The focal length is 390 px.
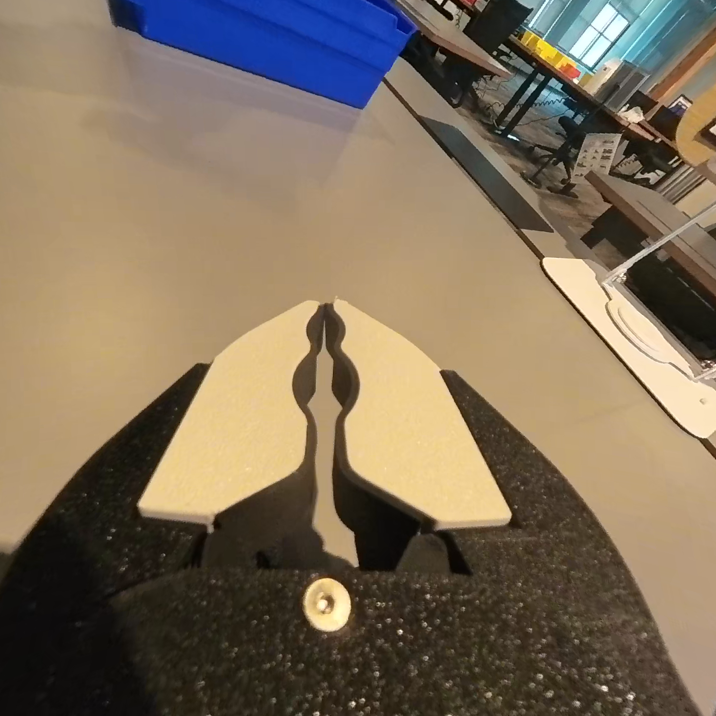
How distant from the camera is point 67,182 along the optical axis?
198 mm

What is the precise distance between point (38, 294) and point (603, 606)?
20.9 cm

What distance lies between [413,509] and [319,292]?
0.200 meters

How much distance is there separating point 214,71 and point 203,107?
0.085 metres

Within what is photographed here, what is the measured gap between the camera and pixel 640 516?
283 mm

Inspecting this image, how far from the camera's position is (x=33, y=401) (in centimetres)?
13.8

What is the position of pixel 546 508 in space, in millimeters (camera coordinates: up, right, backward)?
(-24, 30, -69)

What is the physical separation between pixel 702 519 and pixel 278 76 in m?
0.552

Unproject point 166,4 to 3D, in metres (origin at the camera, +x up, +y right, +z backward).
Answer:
(0.315, -0.171, -0.312)

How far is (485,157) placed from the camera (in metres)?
0.627

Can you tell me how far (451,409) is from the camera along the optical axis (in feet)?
0.278

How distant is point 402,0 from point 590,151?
97.24 inches

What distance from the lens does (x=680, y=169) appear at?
5.002 metres

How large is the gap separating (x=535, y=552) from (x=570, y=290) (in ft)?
1.490

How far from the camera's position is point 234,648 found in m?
0.046

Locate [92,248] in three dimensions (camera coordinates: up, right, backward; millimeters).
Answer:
(56, -136, -185)

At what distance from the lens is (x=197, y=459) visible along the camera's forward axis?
0.070 m

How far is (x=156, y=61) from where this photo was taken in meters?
0.314
